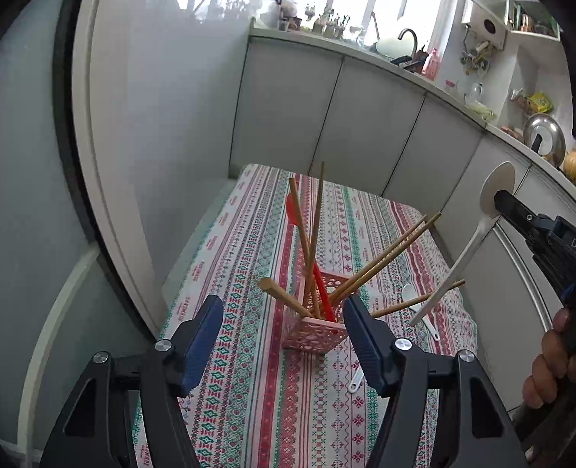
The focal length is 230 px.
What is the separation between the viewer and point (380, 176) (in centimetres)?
109.1

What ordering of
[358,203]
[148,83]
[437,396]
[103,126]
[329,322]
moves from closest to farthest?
[103,126]
[329,322]
[437,396]
[148,83]
[358,203]

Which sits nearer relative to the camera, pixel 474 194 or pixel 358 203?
pixel 358 203

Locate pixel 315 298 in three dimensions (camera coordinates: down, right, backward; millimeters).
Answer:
(79, 34, -276)

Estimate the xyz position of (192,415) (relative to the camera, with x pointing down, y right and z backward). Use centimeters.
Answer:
(21.5, -11.3, -19.6)

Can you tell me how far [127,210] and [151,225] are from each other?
33.2 cm

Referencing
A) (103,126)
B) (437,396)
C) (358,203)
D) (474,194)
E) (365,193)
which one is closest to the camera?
(103,126)

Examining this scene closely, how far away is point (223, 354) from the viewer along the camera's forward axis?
0.270 metres

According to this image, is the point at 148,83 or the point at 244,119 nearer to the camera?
the point at 148,83

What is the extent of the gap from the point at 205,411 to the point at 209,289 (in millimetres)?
183

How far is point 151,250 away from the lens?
0.553 meters

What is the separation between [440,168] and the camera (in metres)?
0.996

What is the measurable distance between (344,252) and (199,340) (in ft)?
1.426

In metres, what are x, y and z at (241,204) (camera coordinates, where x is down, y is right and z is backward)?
(-0.066, -0.105, -0.517)

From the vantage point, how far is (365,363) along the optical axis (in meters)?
0.078

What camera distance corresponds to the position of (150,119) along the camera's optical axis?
0.386m

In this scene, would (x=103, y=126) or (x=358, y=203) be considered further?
(x=358, y=203)

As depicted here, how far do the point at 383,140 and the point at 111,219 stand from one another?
108.7 centimetres

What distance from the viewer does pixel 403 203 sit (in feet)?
3.837

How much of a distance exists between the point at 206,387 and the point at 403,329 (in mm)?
339

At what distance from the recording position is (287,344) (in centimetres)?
29.4

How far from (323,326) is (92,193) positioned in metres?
0.282

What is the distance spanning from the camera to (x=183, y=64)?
0.408 m
